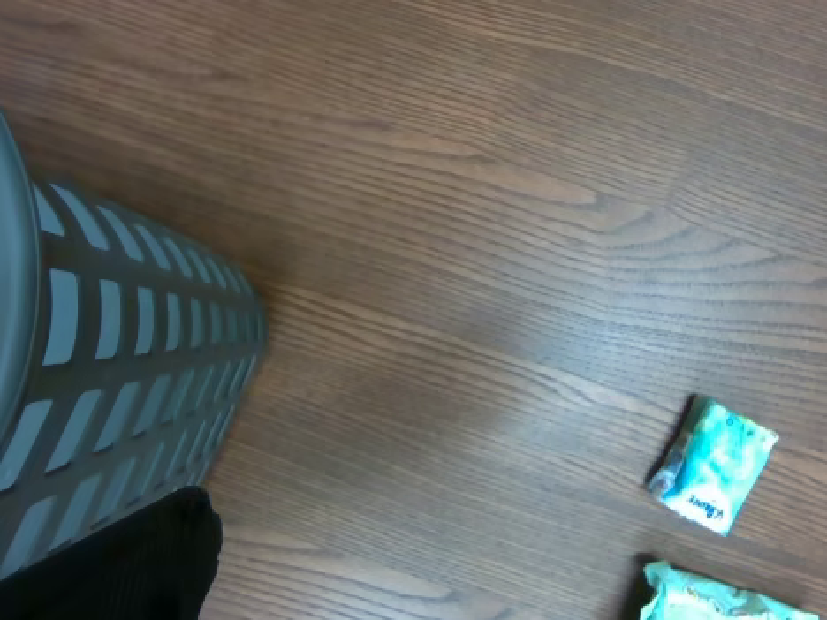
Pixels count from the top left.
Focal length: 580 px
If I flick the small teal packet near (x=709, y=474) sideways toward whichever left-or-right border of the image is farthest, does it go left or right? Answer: Left
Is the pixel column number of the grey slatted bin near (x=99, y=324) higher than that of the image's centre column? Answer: No
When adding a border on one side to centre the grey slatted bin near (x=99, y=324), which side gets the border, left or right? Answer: Left
